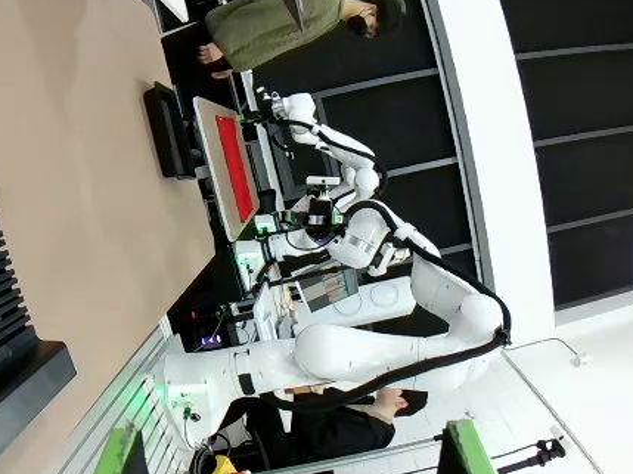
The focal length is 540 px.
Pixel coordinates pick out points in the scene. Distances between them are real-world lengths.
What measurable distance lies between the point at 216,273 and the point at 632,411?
3447 mm

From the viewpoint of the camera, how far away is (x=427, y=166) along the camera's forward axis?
5049 mm

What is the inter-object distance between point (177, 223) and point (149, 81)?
0.918 ft

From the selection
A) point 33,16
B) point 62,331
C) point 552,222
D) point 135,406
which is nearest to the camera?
point 62,331

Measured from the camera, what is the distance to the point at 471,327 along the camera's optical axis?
103.4cm

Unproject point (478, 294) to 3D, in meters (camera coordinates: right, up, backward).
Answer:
(0.342, -0.117, -1.085)

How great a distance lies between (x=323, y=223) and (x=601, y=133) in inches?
190.35

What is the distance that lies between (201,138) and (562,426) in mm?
3335

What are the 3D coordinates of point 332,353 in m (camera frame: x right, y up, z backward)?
(0.032, -0.222, -1.003)

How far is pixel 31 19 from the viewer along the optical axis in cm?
51.7

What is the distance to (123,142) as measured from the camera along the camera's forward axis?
758 millimetres

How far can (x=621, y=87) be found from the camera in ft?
15.804

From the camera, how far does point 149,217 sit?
814 mm

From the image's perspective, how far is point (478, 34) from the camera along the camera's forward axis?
451.0 centimetres

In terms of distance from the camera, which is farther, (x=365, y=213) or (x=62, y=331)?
(x=365, y=213)

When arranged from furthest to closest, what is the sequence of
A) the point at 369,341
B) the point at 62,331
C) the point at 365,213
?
the point at 365,213, the point at 369,341, the point at 62,331

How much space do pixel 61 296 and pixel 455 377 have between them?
794 millimetres

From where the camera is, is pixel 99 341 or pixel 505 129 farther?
pixel 505 129

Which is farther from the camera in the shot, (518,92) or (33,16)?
(518,92)

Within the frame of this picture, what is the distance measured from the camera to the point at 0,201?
0.407 metres

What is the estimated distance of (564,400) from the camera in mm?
3984

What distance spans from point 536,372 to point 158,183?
14.864 feet

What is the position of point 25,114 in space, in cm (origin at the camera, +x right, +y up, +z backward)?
(-29.2, 13.0, -47.9)
